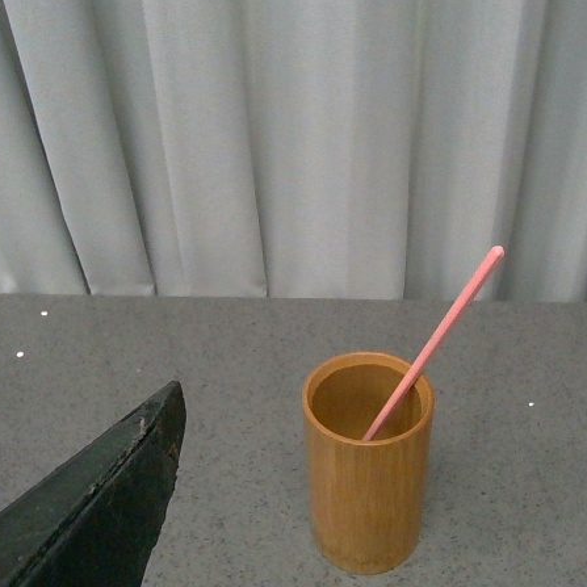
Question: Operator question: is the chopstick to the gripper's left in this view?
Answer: No

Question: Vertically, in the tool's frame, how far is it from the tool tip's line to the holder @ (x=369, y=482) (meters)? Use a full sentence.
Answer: In end-effector coordinates, the vertical delta from the gripper's pointing axis to the holder is 0.185 meters down.

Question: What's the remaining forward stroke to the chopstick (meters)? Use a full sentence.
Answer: The along-axis distance from the fingertips to the chopstick works out to 0.179 meters.

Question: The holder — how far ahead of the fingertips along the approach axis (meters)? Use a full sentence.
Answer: In the pointing direction, the distance still to close between the jaws and the holder is 0.127 meters.

